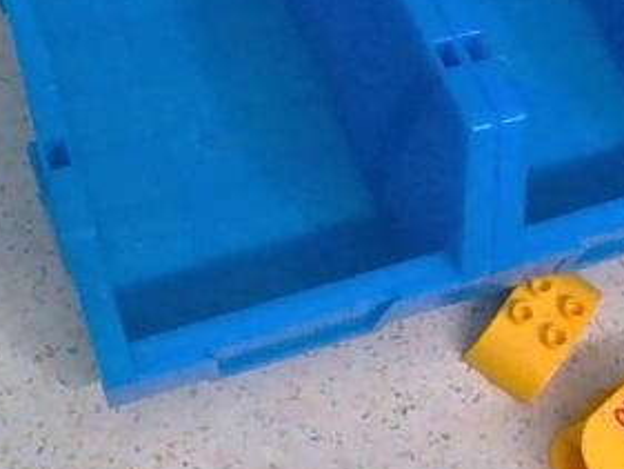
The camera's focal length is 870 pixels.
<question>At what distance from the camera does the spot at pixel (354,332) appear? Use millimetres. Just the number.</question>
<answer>354</answer>
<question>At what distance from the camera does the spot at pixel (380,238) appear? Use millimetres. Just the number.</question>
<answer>400</answer>
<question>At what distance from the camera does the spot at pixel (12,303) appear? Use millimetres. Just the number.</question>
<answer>366</answer>
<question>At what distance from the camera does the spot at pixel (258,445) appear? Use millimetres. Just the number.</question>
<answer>359</answer>
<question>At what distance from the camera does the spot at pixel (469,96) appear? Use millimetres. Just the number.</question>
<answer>306</answer>
